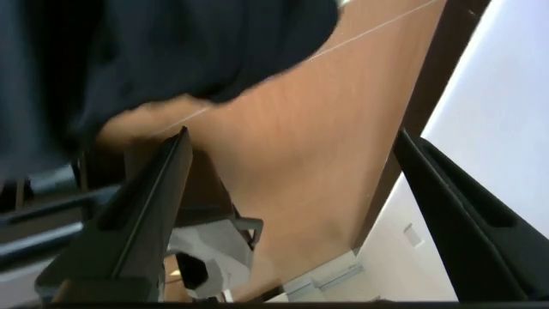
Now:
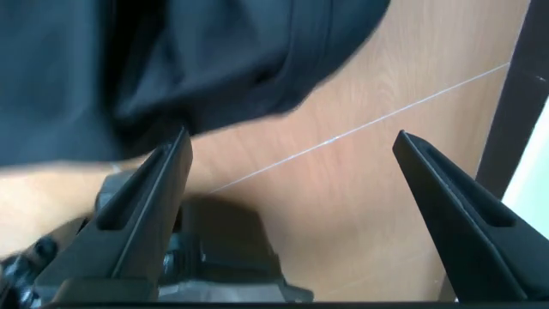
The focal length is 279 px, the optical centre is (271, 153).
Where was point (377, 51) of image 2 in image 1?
out of view
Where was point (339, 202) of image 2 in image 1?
[285, 136]
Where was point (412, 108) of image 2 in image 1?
[356, 41]
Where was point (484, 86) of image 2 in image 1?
[423, 18]
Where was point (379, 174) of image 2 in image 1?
[323, 107]
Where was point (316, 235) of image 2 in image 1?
[265, 167]
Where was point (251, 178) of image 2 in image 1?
[196, 117]
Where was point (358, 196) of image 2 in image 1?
[303, 128]
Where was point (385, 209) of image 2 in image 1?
[328, 138]
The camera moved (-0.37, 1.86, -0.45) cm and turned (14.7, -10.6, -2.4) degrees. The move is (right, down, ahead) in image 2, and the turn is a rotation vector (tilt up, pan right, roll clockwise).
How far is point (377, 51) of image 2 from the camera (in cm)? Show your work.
Same point in image 1: out of view, so can't triangulate
Estimated depth ≈ 47.0 cm
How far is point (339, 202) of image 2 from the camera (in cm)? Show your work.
Same point in image 1: (285, 136)
Lens distortion: small
Corrected for the turn = (285, 136) rotated by (-14.7, 10.6, 2.4) degrees = (338, 211)
Parallax in y = 211 - 202 = 9 px, too small to triangulate
Estimated depth ≈ 72.3 cm
